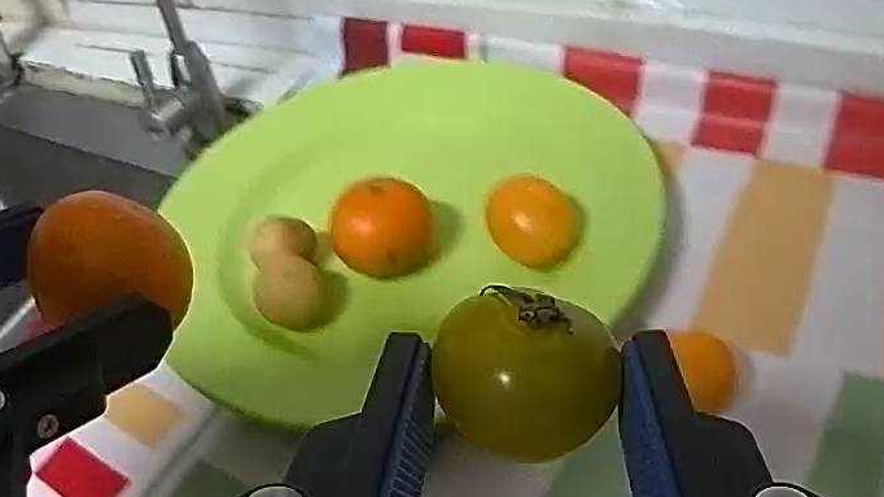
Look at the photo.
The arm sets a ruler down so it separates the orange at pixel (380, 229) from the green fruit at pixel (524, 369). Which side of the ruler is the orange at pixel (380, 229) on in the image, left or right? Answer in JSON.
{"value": "left"}
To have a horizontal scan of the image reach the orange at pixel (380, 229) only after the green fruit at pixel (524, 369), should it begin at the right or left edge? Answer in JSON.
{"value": "right"}
